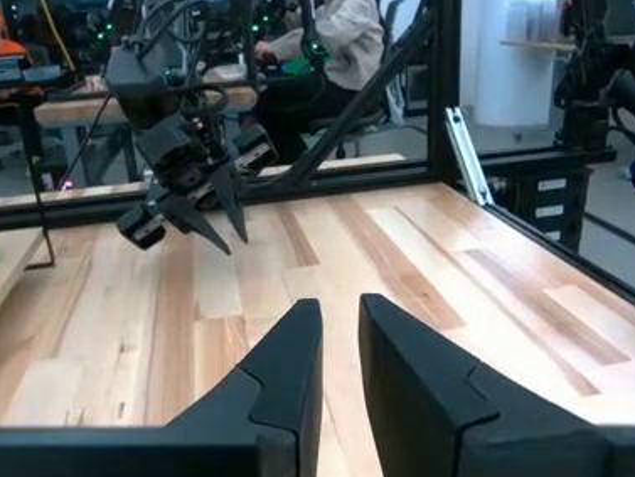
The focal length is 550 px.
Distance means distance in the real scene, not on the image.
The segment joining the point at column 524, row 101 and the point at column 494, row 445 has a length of 427.3 cm.
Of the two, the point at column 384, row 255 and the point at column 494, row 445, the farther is the point at column 384, row 255.
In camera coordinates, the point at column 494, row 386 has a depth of 6.9 cm.
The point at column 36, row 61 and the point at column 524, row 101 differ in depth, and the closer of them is the point at column 36, row 61.
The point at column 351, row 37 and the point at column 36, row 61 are 178.4 cm apart.
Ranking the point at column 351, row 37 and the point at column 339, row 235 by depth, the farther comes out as the point at column 351, row 37.
